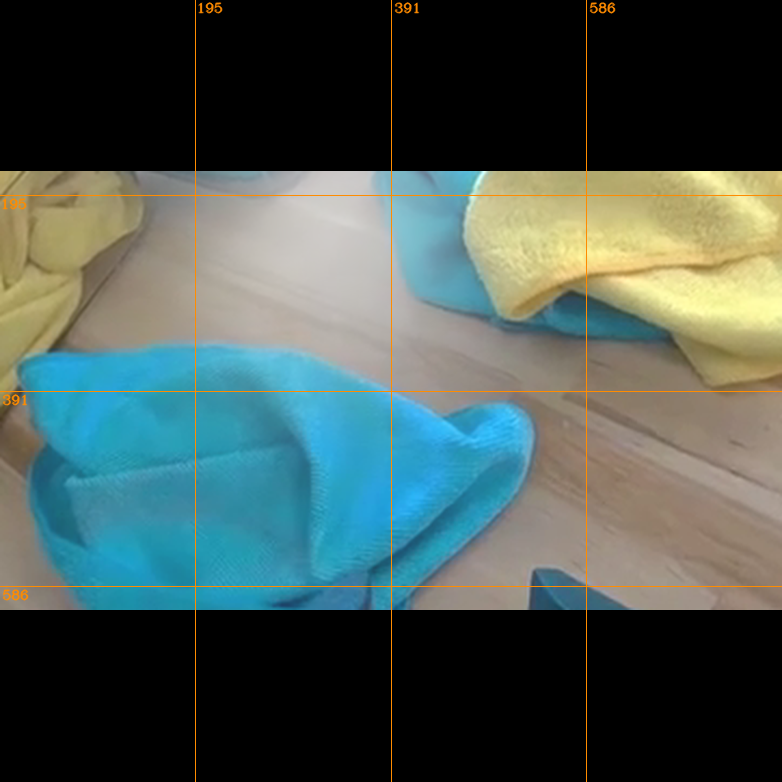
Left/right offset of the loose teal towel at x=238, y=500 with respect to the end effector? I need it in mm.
My estimate is 80 mm to the left.
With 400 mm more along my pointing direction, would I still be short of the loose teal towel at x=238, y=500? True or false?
false
